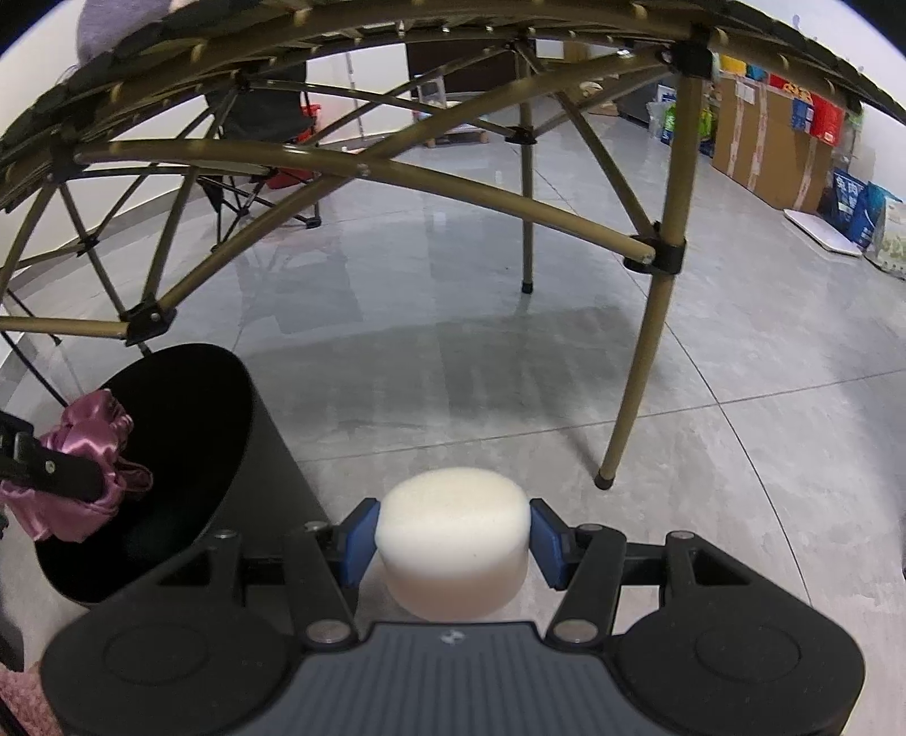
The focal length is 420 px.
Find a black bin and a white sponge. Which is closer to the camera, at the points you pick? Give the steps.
Black bin: pixel (205, 435), depth ≈ 34.8 cm
White sponge: pixel (451, 538), depth ≈ 11.5 cm
Depths: 11.5 < 34.8
Answer: white sponge
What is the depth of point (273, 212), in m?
0.226
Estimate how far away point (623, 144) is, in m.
1.651
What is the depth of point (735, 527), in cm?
43.2
